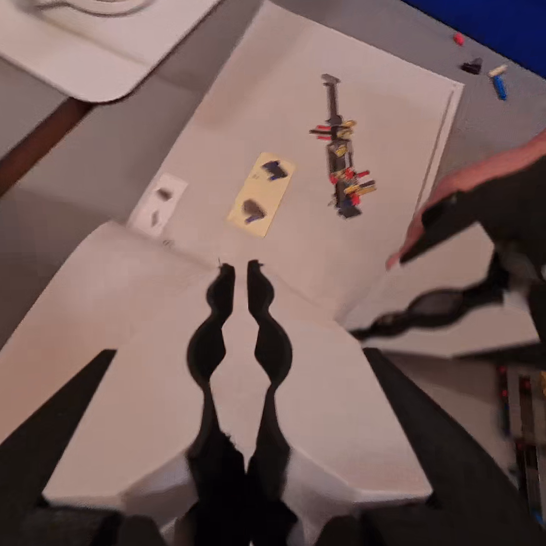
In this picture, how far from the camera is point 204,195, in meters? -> About 0.283 meters
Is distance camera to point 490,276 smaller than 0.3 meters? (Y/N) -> Y
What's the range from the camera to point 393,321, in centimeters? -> About 23.6 centimeters
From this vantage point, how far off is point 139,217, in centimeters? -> About 26.5 centimeters
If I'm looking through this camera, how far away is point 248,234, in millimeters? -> About 277 millimeters
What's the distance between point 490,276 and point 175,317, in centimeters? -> About 15.6 centimeters
